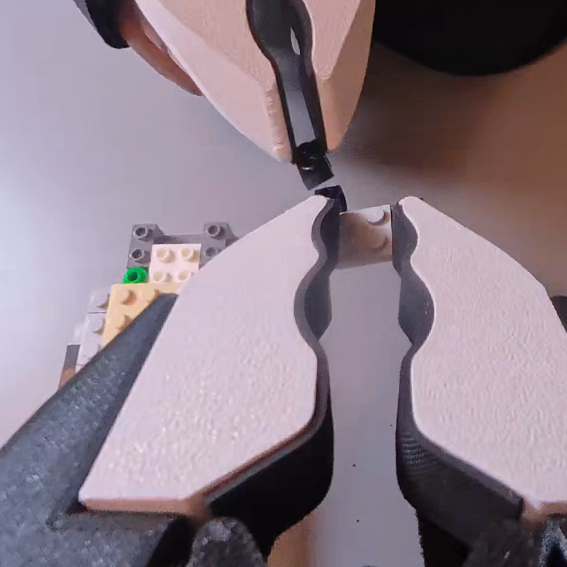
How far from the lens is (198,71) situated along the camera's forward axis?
14.0cm

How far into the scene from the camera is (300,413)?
0.249 ft

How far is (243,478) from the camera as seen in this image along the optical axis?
2.73 inches

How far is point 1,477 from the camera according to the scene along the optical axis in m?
0.074

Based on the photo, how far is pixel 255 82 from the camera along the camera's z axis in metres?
0.136

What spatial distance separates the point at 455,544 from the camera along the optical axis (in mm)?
157
